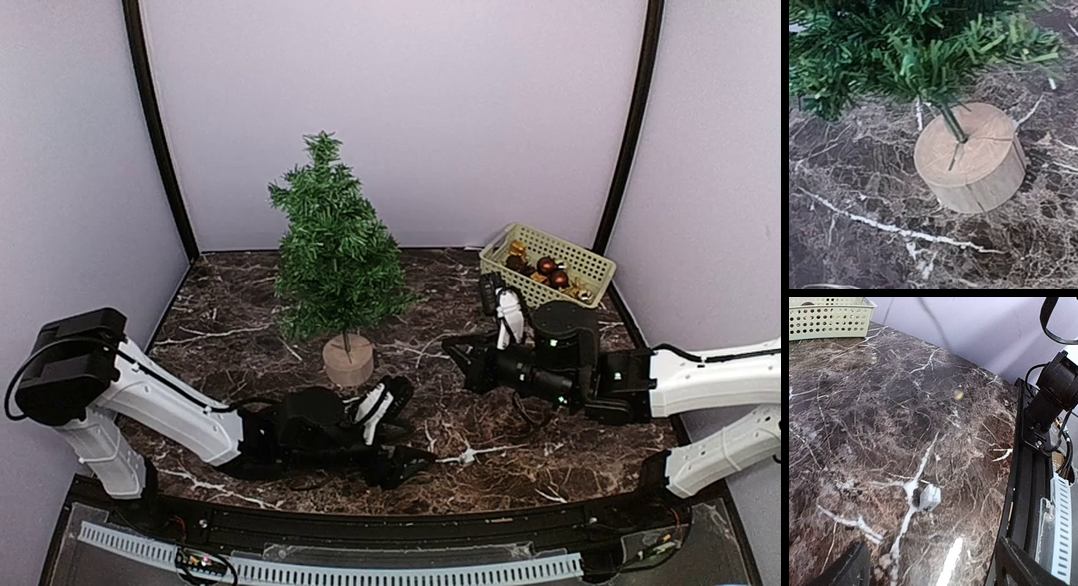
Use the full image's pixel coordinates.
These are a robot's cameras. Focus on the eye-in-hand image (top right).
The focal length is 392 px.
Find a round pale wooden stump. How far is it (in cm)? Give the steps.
Pixel: (971, 156)
Edges: (925, 182), (1017, 136)
Size in pixels = √((1017 - 925)² + (182 - 136)²) = 103 px
Physical size ≈ 8.8 cm
Depth = focal length · physical size / size in pixels = 392 · 8.8 / 103 = 33.5 cm
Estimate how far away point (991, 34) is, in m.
0.164
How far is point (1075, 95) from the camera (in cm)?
39.3
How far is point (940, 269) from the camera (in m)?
0.323
